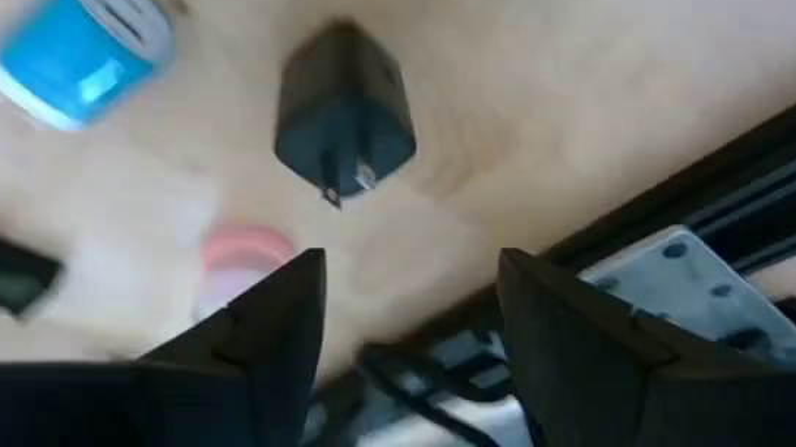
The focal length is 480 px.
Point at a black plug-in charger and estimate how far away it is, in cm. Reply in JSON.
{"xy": [342, 110], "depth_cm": 11.9}
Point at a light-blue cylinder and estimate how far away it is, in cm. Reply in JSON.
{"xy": [78, 44], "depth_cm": 11.4}
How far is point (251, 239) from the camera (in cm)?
20.5
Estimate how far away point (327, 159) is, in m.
0.129
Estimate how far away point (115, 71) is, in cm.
12.0
